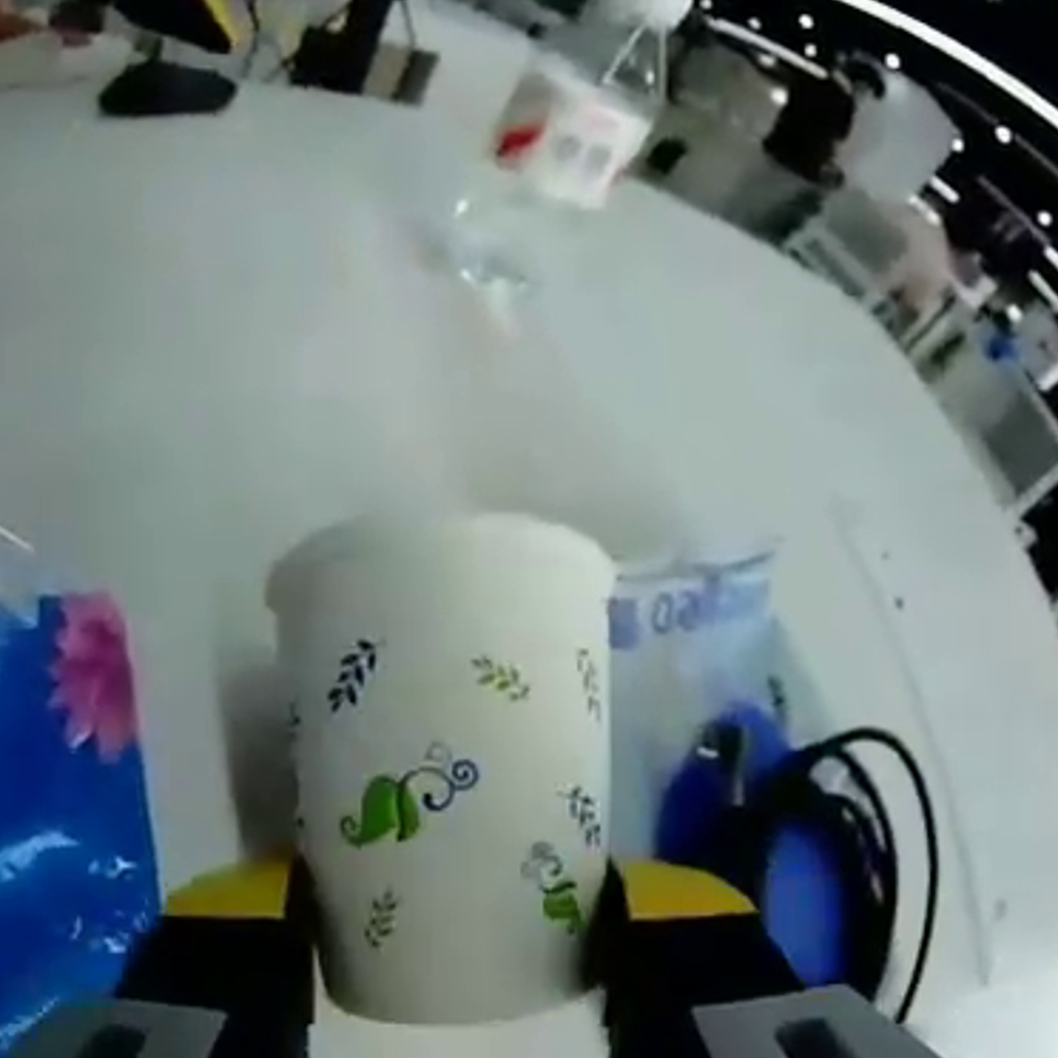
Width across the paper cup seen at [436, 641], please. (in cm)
Roughly 5.1 cm.
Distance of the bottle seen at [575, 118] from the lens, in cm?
Looks like 17.7 cm.
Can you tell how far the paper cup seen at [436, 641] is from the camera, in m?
Estimated at 0.089 m.
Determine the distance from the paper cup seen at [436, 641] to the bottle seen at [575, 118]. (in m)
roughly 0.222 m
